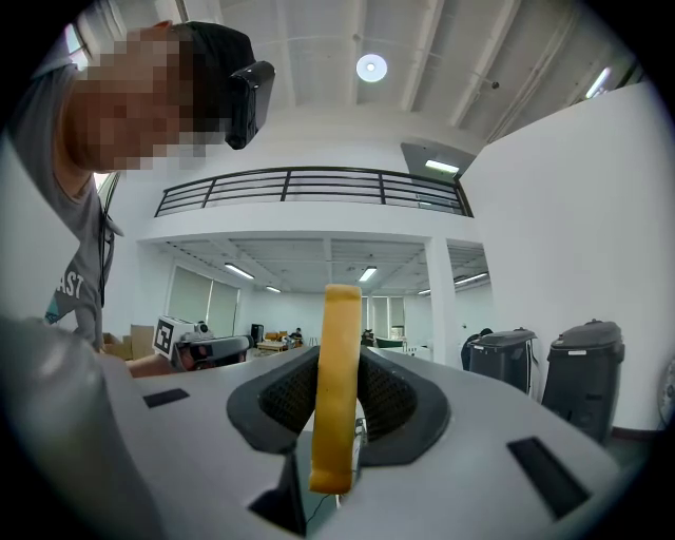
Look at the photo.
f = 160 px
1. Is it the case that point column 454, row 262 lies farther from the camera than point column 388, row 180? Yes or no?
yes
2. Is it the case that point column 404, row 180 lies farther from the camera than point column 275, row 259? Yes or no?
no
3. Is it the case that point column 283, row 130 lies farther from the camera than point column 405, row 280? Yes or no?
no
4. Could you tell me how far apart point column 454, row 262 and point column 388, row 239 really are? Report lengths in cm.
262
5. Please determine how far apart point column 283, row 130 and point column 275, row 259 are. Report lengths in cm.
296
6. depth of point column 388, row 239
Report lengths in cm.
212
